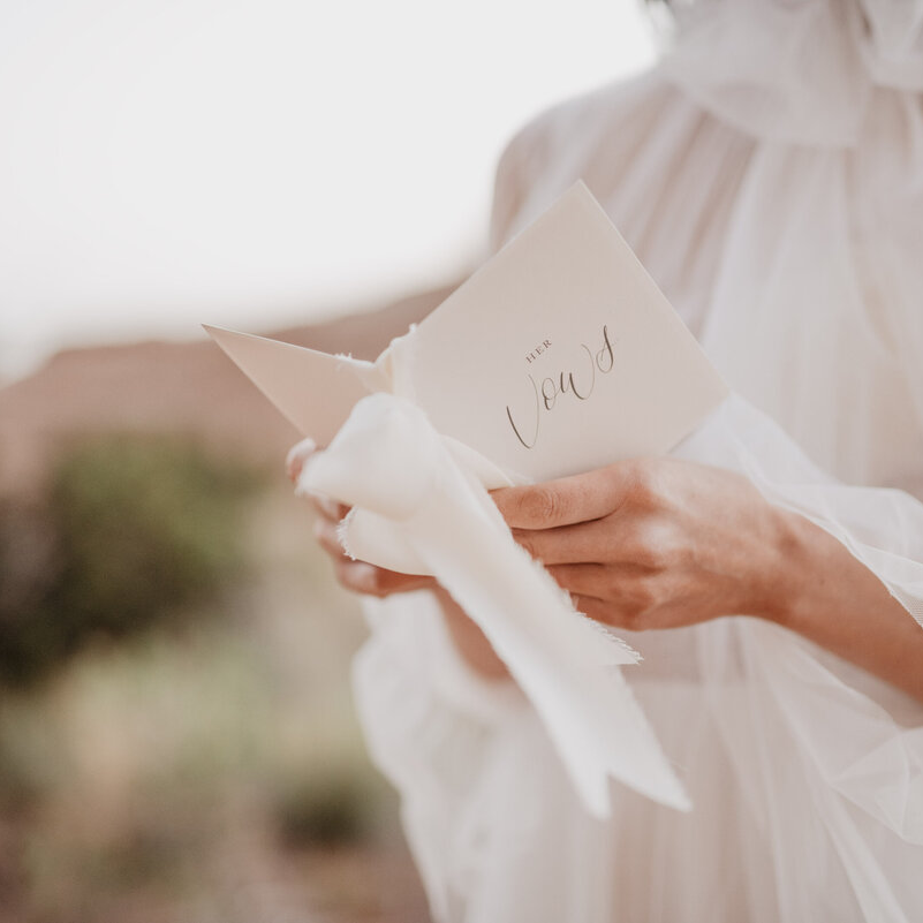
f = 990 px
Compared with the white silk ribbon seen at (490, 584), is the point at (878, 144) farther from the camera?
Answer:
Yes
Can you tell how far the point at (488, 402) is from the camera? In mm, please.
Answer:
~441 mm
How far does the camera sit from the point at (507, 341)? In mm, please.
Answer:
~436 mm
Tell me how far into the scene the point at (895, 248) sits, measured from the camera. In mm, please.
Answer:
~621 mm
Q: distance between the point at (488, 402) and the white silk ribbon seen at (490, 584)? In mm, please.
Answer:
~93 mm
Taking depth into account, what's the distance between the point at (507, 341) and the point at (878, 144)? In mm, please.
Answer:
~332 mm
